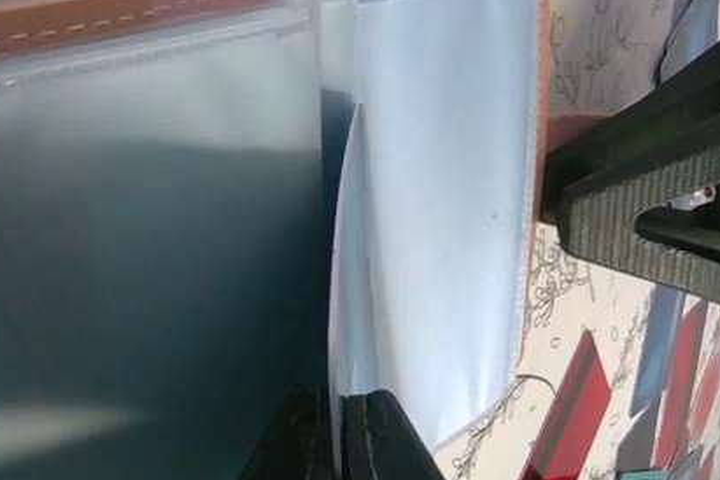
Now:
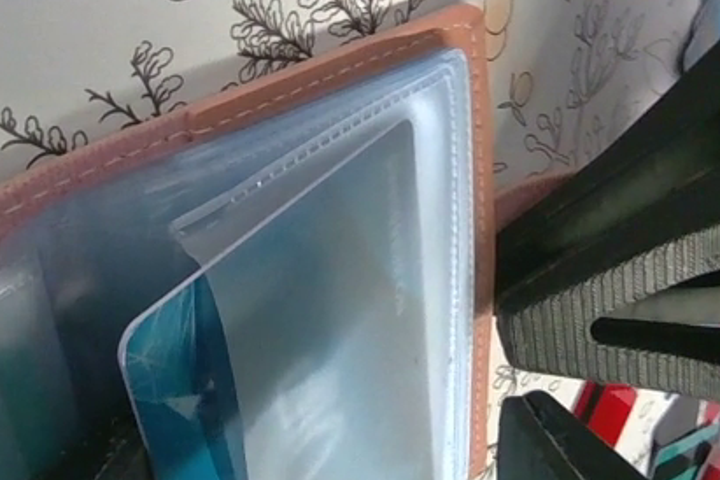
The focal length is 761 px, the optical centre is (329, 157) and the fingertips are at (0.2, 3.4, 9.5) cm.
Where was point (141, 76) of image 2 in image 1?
out of view
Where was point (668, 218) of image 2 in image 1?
[700, 138]
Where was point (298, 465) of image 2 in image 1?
[405, 261]
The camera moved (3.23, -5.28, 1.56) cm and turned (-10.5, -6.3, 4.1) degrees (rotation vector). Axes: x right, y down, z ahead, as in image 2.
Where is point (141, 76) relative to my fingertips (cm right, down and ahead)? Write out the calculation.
In image 1: out of view, so can't triangulate
Depth ≈ 8.6 cm
Right of the camera = (x - centre x) * depth / focal length = (141 - 329) * 8.6 / 761 = -2.1 cm
Down from the camera = (y - centre y) * depth / focal length = (76 - 157) * 8.6 / 761 = -0.9 cm
Offset = (right, down, depth) - fingertips = (-2.1, -0.9, 8.6) - (0.2, 3.4, 9.5) = (-2.3, -4.3, -0.9) cm
Between the fingers? no
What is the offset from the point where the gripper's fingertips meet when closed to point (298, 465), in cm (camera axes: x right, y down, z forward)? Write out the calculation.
In image 1: (405, 261)
Lens distortion: small
Without the rotation = (405, 261) rotated by (10.5, 6.3, -4.1) degrees = (492, 113)
Disparity in y = 113 - 465 = -352 px
Pixels from centre = 113 - 157 = -44 px
Depth = (focal length * move down - pixels from centre * move ahead) / disparity = (761 * (-5.28) - (-44) * 1.56) / (-352) = (-4018.08 - (-68.64)) / (-352) = -3949.44 / (-352) = 11.2 cm
Right of the camera = (x - centre x) * depth / focal length = (298 - 329) * 11.2 / 761 = -0.5 cm
Down from the camera = (y - centre y) * depth / focal length = (465 - 157) * 11.2 / 761 = 4.5 cm
Offset = (right, down, depth) - fingertips = (-0.5, 4.5, 11.2) - (0.2, 3.4, 9.5) = (-0.7, 1.1, 1.7) cm
Between the fingers? maybe
